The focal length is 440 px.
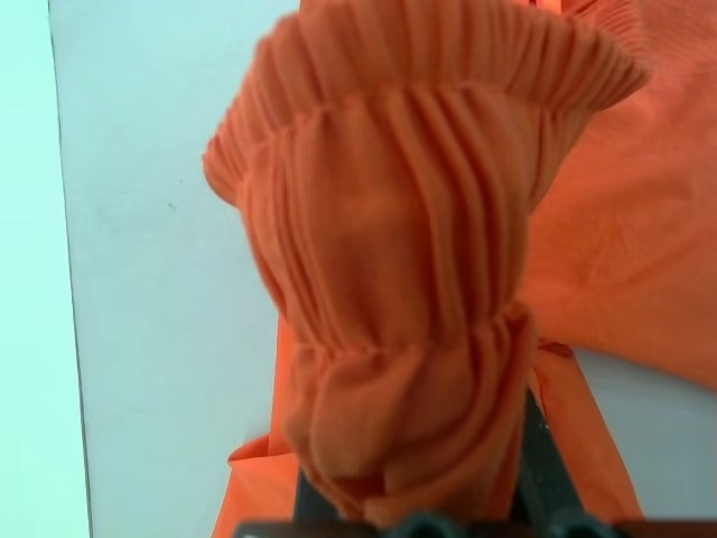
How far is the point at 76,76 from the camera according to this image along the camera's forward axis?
35.4cm

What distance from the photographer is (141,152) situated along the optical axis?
29.8cm

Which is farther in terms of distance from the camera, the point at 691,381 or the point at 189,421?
the point at 189,421

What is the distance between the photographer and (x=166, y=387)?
23.0 centimetres

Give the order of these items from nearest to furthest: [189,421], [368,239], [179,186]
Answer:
[368,239], [189,421], [179,186]

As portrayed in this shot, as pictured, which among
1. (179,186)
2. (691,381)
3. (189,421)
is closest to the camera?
(691,381)

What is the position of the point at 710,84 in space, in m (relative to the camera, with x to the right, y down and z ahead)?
(0.138, -0.072, 0.170)

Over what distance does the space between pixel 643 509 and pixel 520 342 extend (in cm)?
12.7

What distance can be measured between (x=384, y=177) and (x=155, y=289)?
233mm

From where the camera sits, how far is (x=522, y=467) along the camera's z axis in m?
0.065

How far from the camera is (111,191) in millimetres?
293

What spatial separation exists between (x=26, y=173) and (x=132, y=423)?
22.7 cm

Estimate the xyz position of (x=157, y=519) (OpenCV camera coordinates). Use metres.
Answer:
(-0.095, 0.119, 0.205)

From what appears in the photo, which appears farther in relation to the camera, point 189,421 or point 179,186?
point 179,186

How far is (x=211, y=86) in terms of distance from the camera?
0.993 feet

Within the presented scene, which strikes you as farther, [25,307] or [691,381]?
[25,307]

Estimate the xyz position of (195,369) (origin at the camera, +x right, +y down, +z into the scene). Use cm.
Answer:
(-8.5, 5.3, 22.9)

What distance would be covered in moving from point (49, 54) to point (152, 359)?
1.038ft

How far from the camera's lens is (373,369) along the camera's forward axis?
0.059 m

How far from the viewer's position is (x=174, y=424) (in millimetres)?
222

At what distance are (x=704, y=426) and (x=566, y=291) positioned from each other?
6.8 cm

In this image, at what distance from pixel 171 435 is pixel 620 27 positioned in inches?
11.39

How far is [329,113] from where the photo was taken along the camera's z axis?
0.184 feet
